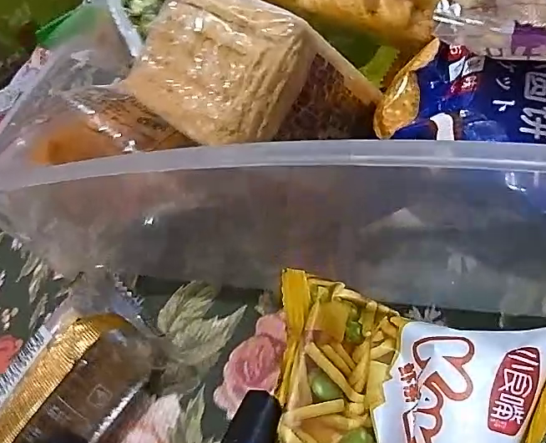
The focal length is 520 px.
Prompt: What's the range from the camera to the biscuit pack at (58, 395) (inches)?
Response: around 5.6 in

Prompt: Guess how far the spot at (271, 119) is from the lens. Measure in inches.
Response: around 4.8 in

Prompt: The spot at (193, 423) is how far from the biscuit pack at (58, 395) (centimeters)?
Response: around 4.4 cm

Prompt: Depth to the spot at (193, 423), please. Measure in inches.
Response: around 5.9 in

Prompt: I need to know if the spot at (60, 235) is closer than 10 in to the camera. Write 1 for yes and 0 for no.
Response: 1

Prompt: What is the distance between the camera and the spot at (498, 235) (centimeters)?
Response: around 10.3 cm

